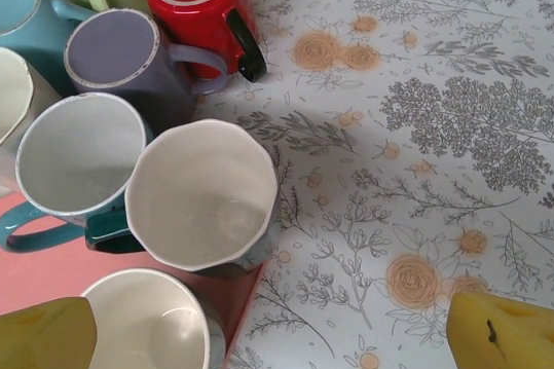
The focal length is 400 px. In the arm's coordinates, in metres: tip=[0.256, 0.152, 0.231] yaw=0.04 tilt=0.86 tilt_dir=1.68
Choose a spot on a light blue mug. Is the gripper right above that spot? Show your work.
Light blue mug: at (6, 7)
Going straight down, the gripper lands at: (295, 331)
Gap right in the image ≈ -0.202 m
Gap up in the image ≈ 0.223 m
Image right, in the arm's axes = (cos(yaw), sin(yaw)) = (cos(0.04), sin(0.04)) = (0.999, 0.040)
Image up, in the arm's axes = (-sin(yaw), cos(yaw)) = (-0.040, 0.999)
Move = gap right * image right + gap up * image up = -0.202 * (0.999, 0.040) + 0.223 * (-0.040, 0.999) = (-0.211, 0.215) m
New position = tip + move = (0.256, 0.152) + (-0.211, 0.215) = (0.045, 0.367) m
Distance to move = sqrt((-0.211)^2 + 0.215^2) = 0.301 m
Lined up (within 0.02 m)? 0.301 >= 0.02, so no
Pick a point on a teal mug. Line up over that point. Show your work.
Teal mug: at (78, 156)
Going straight down, the gripper lands at: (295, 331)
Gap right in the image ≈ -0.147 m
Gap up in the image ≈ 0.115 m
Image right, in the arm's axes = (cos(yaw), sin(yaw)) = (cos(0.04), sin(0.04)) = (0.999, 0.040)
Image up, in the arm's axes = (-sin(yaw), cos(yaw)) = (-0.040, 0.999)
Move = gap right * image right + gap up * image up = -0.147 * (0.999, 0.040) + 0.115 * (-0.040, 0.999) = (-0.151, 0.109) m
New position = tip + move = (0.256, 0.152) + (-0.151, 0.109) = (0.105, 0.261) m
Distance to move = sqrt((-0.151)^2 + 0.109^2) = 0.186 m
Lined up already (within 0.02 m)? 0.186 >= 0.02, so no
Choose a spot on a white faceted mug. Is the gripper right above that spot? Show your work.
White faceted mug: at (199, 191)
Going straight down, the gripper lands at: (295, 331)
Gap right in the image ≈ -0.062 m
Gap up in the image ≈ 0.092 m
Image right, in the arm's axes = (cos(yaw), sin(yaw)) = (cos(0.04), sin(0.04)) = (0.999, 0.040)
Image up, in the arm's axes = (-sin(yaw), cos(yaw)) = (-0.040, 0.999)
Move = gap right * image right + gap up * image up = -0.062 * (0.999, 0.040) + 0.092 * (-0.040, 0.999) = (-0.066, 0.089) m
New position = tip + move = (0.256, 0.152) + (-0.066, 0.089) = (0.190, 0.241) m
Distance to move = sqrt((-0.066)^2 + 0.089^2) = 0.111 m
Lined up (within 0.02 m)? 0.111 >= 0.02, so no
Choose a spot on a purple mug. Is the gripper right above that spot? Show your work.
Purple mug: at (115, 48)
Going straight down, the gripper lands at: (295, 331)
Gap right in the image ≈ -0.121 m
Gap up in the image ≈ 0.192 m
Image right, in the arm's axes = (cos(yaw), sin(yaw)) = (cos(0.04), sin(0.04)) = (0.999, 0.040)
Image up, in the arm's axes = (-sin(yaw), cos(yaw)) = (-0.040, 0.999)
Move = gap right * image right + gap up * image up = -0.121 * (0.999, 0.040) + 0.192 * (-0.040, 0.999) = (-0.129, 0.187) m
New position = tip + move = (0.256, 0.152) + (-0.129, 0.187) = (0.127, 0.339) m
Distance to move = sqrt((-0.129)^2 + 0.187^2) = 0.227 m
Lined up (within 0.02 m)? 0.227 >= 0.02, so no
